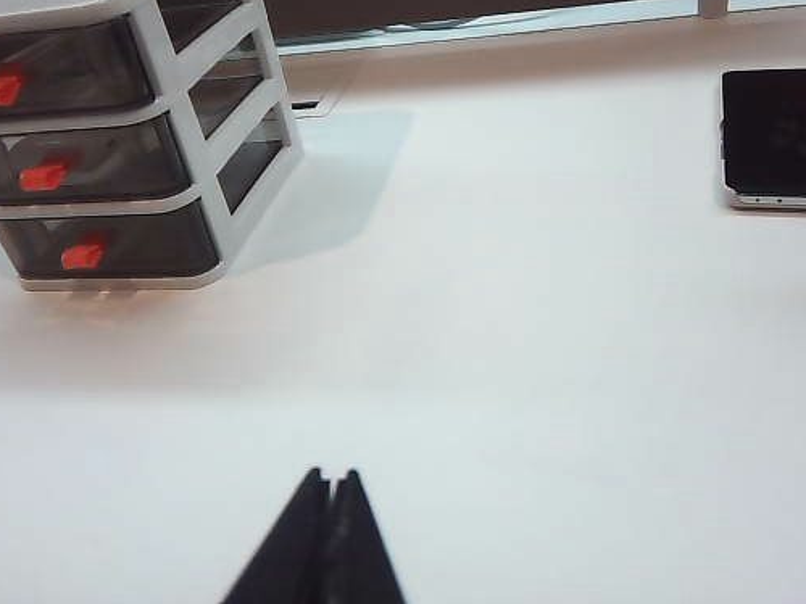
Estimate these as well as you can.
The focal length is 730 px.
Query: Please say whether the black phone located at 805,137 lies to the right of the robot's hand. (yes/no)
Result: Yes
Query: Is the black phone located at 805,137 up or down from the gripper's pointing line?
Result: Move down.
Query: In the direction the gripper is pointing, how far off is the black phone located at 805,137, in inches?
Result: 12.3 in along the approach axis.
